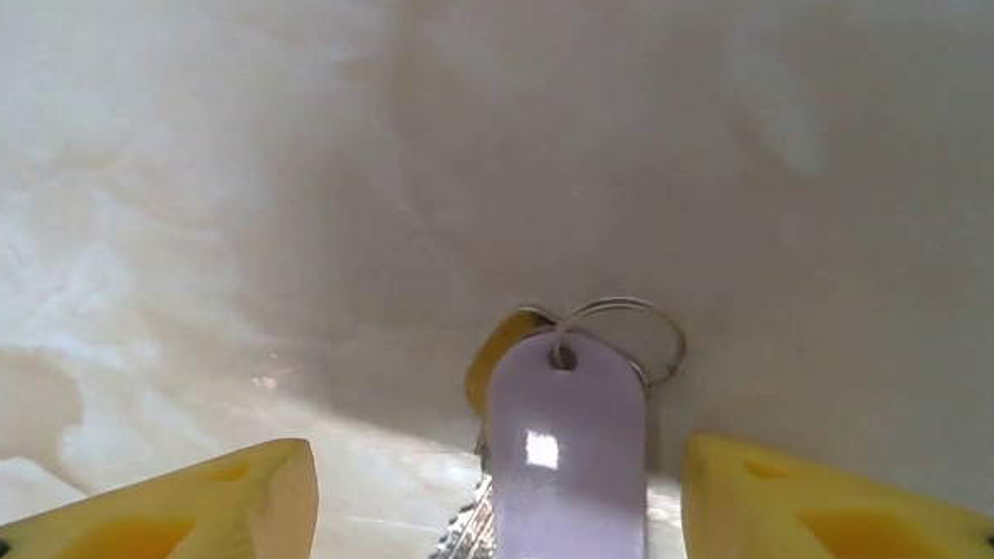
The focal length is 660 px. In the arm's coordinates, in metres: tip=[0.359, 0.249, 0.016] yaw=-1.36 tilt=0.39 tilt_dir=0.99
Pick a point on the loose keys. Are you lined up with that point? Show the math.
Loose keys: pixel (563, 469)
Spot straight below the gripper: (499, 465)
Error right in the image ≈ 0.009 m
Error up in the image ≈ 0.001 m
Image right, in the arm's axes = (cos(yaw), sin(yaw)) = (cos(-1.36), sin(-1.36)) = (0.209, -0.978)
Image up, in the arm's axes = (-sin(yaw), cos(yaw)) = (0.978, 0.209)
Move = error right * image right + error up * image up = 0.009 * (0.209, -0.978) + 0.001 * (0.978, 0.209) = (0.003, -0.009) m
Goal = tip + move = (0.359, 0.249) + (0.003, -0.009) = (0.362, 0.240) m
Length of the move = sqrt(0.003^2 + (-0.009)^2) = 0.009 m
Lined up (within 0.02 m)? 0.009 < 0.02, so yes
